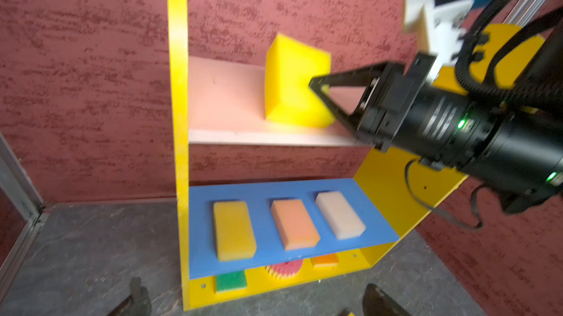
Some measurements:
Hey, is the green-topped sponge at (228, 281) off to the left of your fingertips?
Yes

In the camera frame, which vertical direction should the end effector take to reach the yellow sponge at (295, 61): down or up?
up

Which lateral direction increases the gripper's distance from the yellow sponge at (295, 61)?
left

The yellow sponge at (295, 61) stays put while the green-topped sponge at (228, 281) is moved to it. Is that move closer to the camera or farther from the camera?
closer

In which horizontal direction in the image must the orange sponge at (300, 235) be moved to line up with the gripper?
left

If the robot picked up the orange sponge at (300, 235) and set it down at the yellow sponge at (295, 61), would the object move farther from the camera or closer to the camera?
closer

